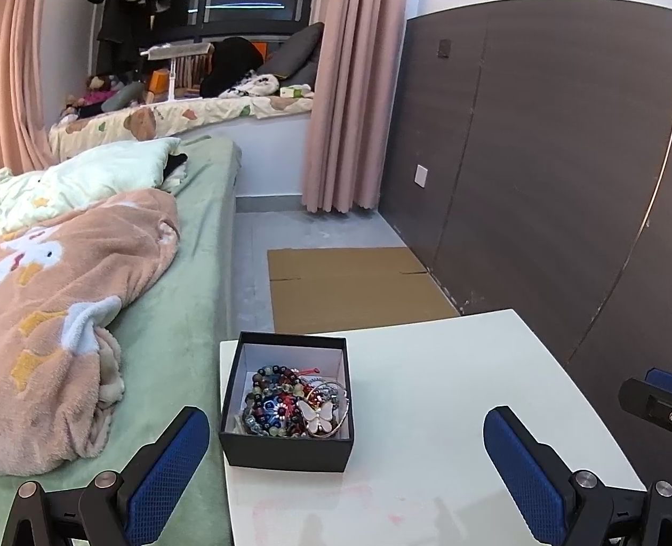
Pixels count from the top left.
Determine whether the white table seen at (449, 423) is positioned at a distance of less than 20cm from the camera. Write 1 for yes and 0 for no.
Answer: 0
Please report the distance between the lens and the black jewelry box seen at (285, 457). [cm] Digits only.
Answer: 23.3
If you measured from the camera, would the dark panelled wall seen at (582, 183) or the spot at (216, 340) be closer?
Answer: spot at (216, 340)
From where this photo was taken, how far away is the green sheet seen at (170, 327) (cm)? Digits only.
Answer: 38.9
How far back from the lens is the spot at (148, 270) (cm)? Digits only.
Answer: 46.1
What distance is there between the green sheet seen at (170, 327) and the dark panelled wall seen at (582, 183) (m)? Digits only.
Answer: 0.923
